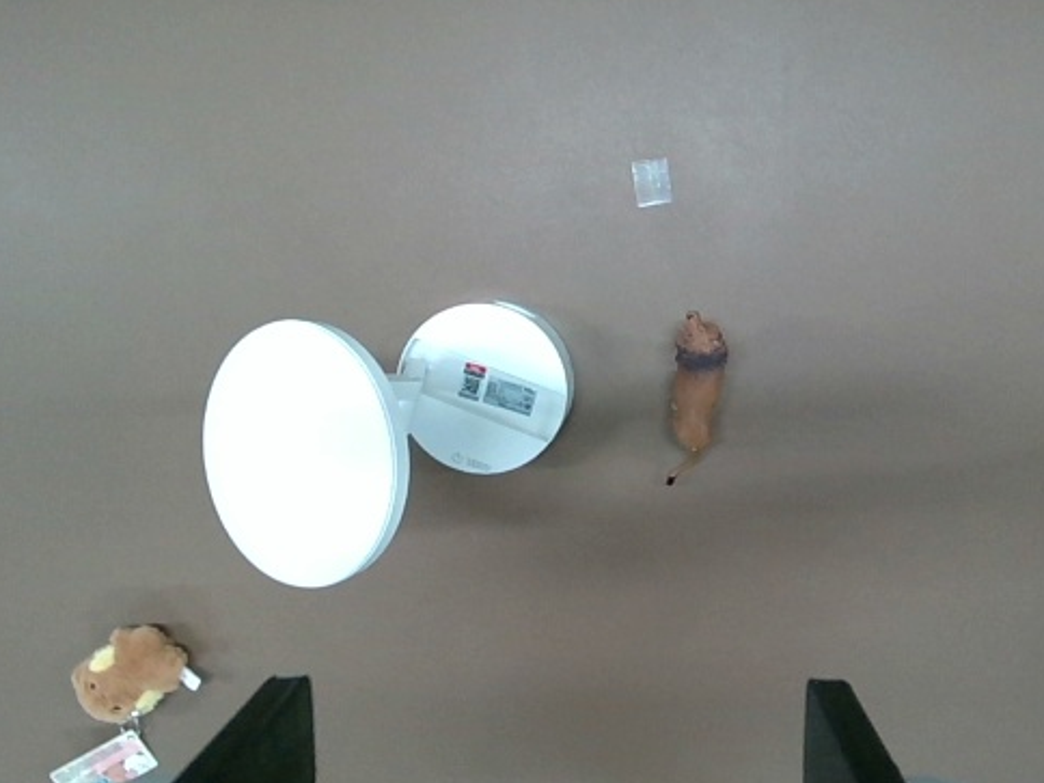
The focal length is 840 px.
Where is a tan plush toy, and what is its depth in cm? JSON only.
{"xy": [130, 674], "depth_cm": 62.0}
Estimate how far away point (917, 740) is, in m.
0.616
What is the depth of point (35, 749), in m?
0.670
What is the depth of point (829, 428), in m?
0.583
